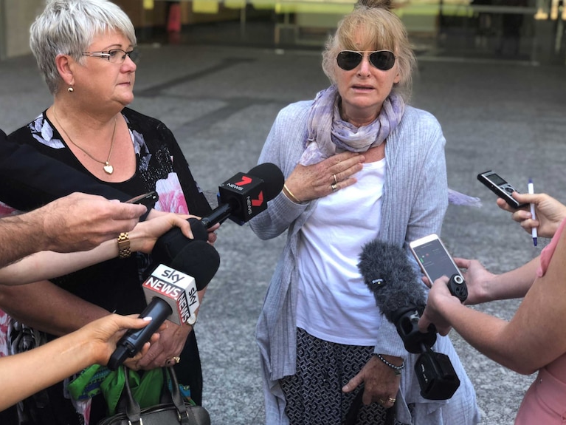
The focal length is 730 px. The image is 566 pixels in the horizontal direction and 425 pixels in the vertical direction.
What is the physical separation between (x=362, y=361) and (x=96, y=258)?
1.06 metres

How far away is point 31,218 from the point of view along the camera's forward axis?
1923 mm

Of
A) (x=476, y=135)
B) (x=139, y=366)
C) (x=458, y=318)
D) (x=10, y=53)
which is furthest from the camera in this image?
(x=10, y=53)

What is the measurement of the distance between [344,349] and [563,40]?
14772 mm

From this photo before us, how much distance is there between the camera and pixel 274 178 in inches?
97.4

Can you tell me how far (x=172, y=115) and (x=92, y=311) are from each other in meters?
7.22

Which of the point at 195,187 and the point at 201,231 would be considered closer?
the point at 201,231

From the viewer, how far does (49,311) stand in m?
2.41

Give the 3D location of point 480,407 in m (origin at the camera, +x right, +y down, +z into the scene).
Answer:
(1.00, 0.98, 3.68)

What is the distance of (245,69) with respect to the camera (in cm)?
1386

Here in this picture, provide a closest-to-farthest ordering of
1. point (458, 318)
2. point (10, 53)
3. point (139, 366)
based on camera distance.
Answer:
point (458, 318) < point (139, 366) < point (10, 53)

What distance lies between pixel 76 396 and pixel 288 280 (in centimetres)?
86

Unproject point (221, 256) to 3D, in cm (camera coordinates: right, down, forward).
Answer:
(-46, 33, 540)

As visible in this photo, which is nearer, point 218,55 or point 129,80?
point 129,80

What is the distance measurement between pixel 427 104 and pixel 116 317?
9503 millimetres

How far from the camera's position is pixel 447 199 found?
2775mm

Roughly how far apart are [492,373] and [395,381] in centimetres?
155

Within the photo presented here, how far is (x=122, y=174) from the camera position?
8.76 ft

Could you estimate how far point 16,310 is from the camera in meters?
2.38

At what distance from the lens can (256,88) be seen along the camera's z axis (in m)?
11.8

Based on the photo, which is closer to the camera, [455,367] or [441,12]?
[455,367]

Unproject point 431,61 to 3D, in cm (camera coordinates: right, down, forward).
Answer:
(315, -320, 1552)

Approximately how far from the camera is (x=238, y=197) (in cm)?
228
